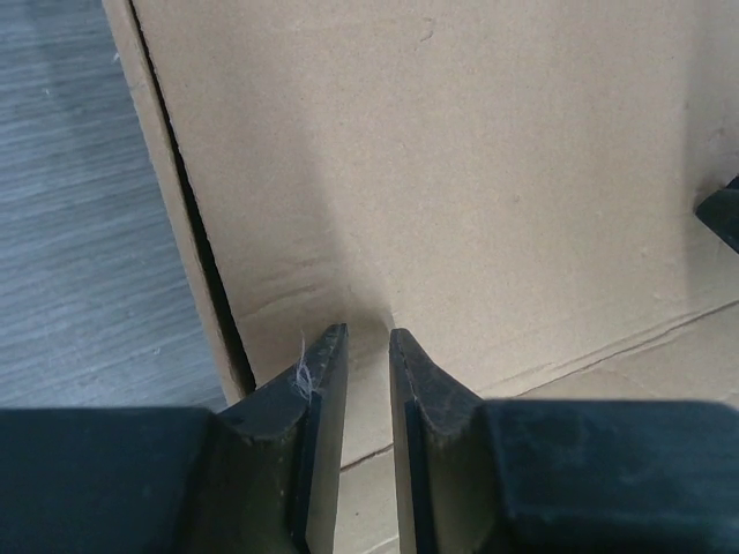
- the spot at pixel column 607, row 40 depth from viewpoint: 16 centimetres
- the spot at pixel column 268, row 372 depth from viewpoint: 15 centimetres
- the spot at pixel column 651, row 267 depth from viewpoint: 19 centimetres
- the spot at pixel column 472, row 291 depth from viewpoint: 17 centimetres
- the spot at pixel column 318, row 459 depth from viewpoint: 7 centimetres
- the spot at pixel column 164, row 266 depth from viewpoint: 18 centimetres
